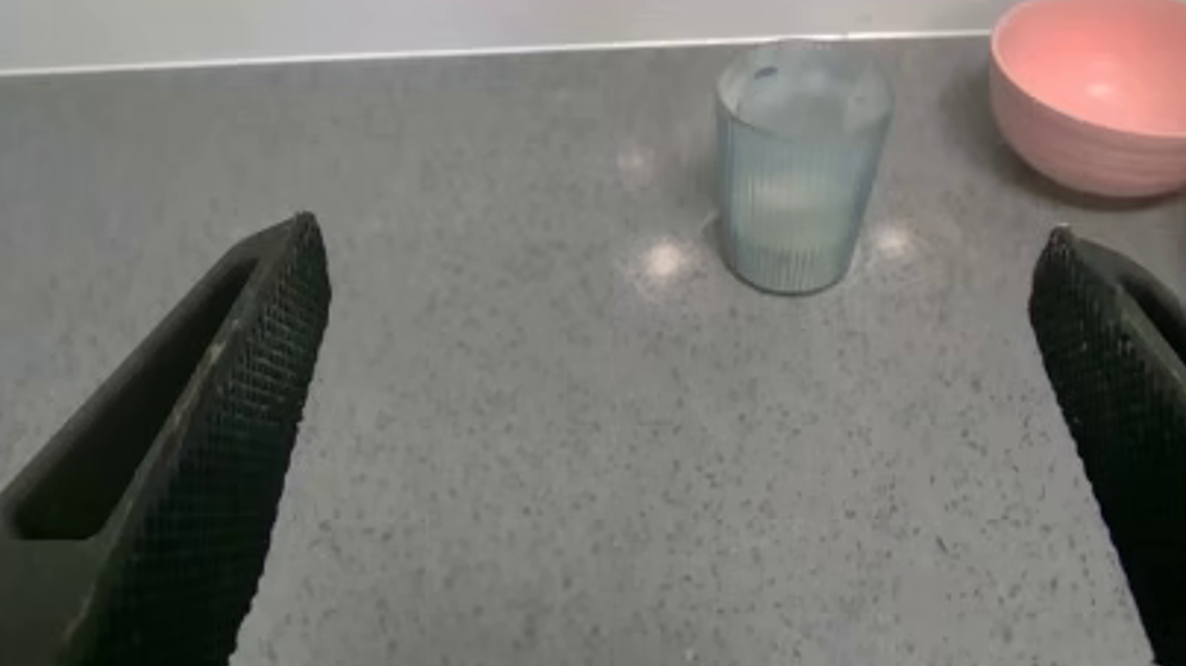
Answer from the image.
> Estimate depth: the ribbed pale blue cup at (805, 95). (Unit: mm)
488 mm
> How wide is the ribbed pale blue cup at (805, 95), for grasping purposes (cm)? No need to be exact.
7 cm
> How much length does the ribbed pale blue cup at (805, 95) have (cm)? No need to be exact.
13 cm
